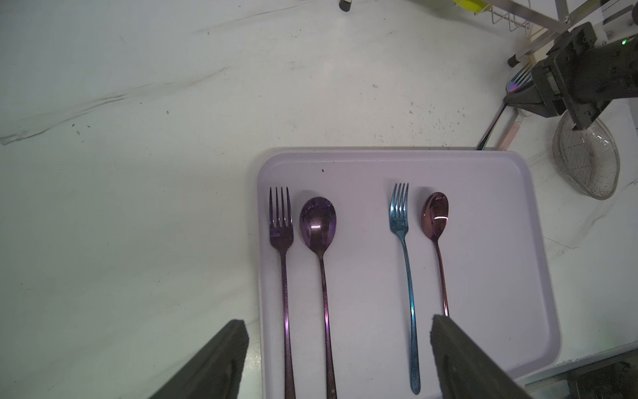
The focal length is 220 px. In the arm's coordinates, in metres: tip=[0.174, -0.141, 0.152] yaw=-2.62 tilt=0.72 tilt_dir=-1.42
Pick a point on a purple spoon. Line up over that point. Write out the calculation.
Purple spoon: at (317, 218)
Spot straight below the gripper: (282, 279)
Gap right in the image ≈ 0.032 m
Gap up in the image ≈ 0.056 m
Image right, in the arm's axes = (cos(yaw), sin(yaw)) = (cos(-2.62), sin(-2.62)) = (-0.867, -0.498)
Image up, in the arm's axes = (-sin(yaw), cos(yaw)) = (0.498, -0.867)
Move = gap right × image right + gap up × image up = 0.032 × (-0.867, -0.498) + 0.056 × (0.498, -0.867) = (0.000, -0.064) m
New position = tip + move = (0.174, -0.141) + (0.000, -0.064) = (0.174, -0.205) m
Length of the move = √(0.000² + (-0.064)²) = 0.064 m
Lined up before moving (within 0.02 m)? 0.064 ≥ 0.02, so no
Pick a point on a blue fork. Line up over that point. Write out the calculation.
Blue fork: at (399, 196)
Spot straight below the gripper: (282, 279)
Gap right in the image ≈ 0.142 m
Gap up in the image ≈ 0.087 m
Image right, in the arm's axes = (cos(yaw), sin(yaw)) = (cos(-2.62), sin(-2.62)) = (-0.867, -0.498)
Image up, in the arm's axes = (-sin(yaw), cos(yaw)) = (0.498, -0.867)
Move = gap right × image right + gap up × image up = 0.142 × (-0.867, -0.498) + 0.087 × (0.498, -0.867) = (-0.080, -0.146) m
New position = tip + move = (0.174, -0.141) + (-0.080, -0.146) = (0.094, -0.287) m
Length of the move = √((-0.080)² + (-0.146)²) = 0.166 m
Lined up before moving (within 0.02 m)? 0.166 ≥ 0.02, so no
